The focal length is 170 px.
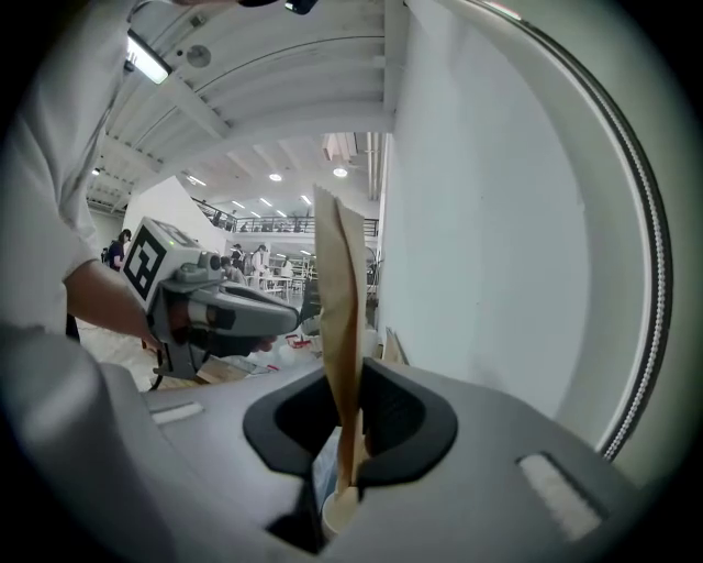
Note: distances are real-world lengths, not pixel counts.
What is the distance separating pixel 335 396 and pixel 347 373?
0.056ft

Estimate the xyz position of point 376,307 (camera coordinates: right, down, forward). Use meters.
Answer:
(0.286, 0.407, 2.221)

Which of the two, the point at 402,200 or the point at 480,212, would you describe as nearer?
the point at 480,212

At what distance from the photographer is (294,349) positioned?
3.665 feet

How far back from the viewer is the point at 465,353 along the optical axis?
0.171m

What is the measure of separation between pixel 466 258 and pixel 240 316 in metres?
0.272

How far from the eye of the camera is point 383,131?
1287 millimetres

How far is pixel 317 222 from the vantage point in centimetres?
7.8

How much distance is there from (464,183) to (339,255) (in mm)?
251

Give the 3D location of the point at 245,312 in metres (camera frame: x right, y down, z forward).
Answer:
(-0.095, 0.031, 0.126)

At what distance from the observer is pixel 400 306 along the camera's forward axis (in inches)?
27.52

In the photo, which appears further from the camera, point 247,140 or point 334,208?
point 247,140

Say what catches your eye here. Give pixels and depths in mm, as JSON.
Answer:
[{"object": "toothbrush", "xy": [334, 319], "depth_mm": 80}]

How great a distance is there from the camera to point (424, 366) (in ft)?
0.989

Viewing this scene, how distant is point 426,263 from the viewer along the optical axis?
0.396 m

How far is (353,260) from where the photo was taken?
0.273 feet

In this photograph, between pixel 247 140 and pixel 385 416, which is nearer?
pixel 385 416

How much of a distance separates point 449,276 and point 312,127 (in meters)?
1.946
